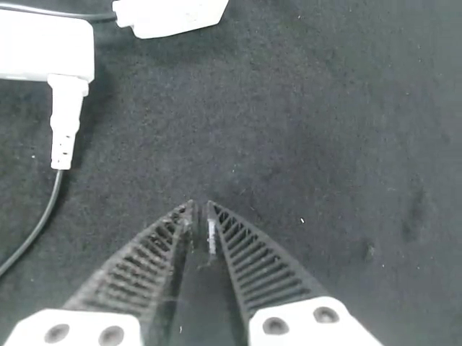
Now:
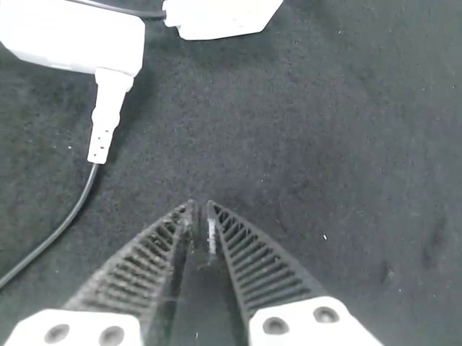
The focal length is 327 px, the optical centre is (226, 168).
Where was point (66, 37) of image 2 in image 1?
[12, 47]
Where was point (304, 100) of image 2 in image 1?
[269, 87]
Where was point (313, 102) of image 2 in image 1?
[278, 89]
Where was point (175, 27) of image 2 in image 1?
[129, 27]
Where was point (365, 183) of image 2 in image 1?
[338, 163]
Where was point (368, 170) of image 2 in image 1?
[340, 150]
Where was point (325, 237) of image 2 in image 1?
[302, 220]
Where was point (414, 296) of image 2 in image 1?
[398, 270]
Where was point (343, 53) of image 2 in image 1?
[304, 38]
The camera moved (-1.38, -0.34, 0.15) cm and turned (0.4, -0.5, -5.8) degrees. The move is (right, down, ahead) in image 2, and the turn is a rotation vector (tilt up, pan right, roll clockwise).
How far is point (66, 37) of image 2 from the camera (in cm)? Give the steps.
In image 1: (12, 47)
Lens distortion: small
Corrected for the turn = (12, 47) rotated by (-0.4, 0.5, 5.8) degrees = (30, 30)
Parallax in x = 30 - 66 = -36 px
Pixels from centre = 30 - 226 = -196 px
Depth = (focal length * move right - pixels from centre * move ahead) / parallax = (327 * (-1.38) - (-196) * 0.15) / (-36) = (-451.26 - (-29.4)) / (-36) = -421.86 / (-36) = 11.7 cm
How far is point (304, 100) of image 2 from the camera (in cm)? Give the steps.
In image 1: (269, 87)
Lens distortion: small
Corrected for the turn = (269, 87) rotated by (-0.4, 0.5, 5.8) degrees = (280, 94)
Parallax in x = 280 - 304 = -24 px
Pixels from centre = 280 - 226 = 54 px
Depth = (focal length * move right - pixels from centre * move ahead) / parallax = (327 * (-1.38) - 54 * 0.15) / (-24) = (-451.26 - 8.1) / (-24) = -459.36 / (-24) = 19.1 cm
